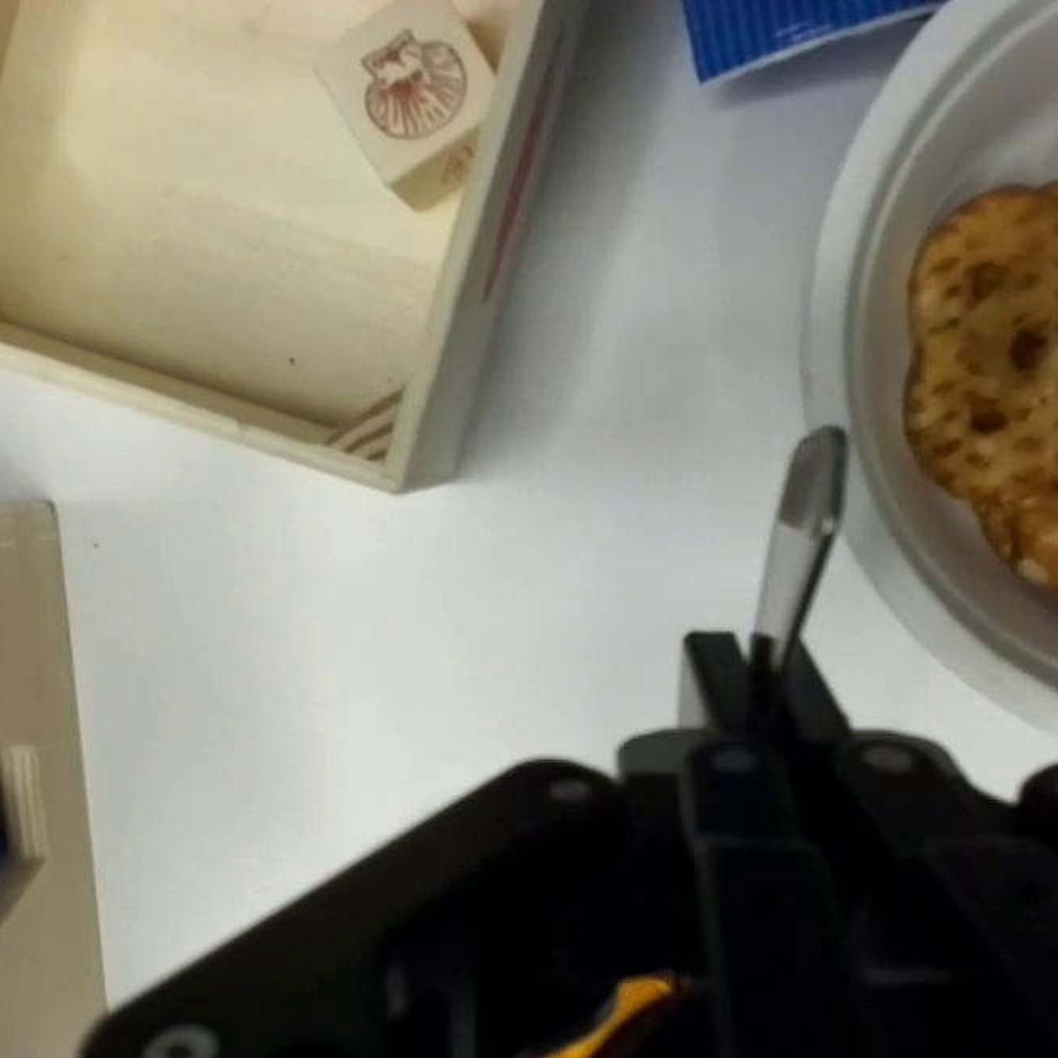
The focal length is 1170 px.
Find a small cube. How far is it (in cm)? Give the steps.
Location: (406, 74)
Edge pixels: (357, 137), (486, 59)
Apparent size = √((486 − 357)² + (137 − 59)²) = 151 px
True size ≈ 3.0 cm
Depth = focal length × true size / apparent size = 1170 × 3.0 / 151 = 23.2 cm
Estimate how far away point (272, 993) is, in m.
0.09
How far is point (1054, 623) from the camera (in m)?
0.23
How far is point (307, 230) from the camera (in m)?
0.27
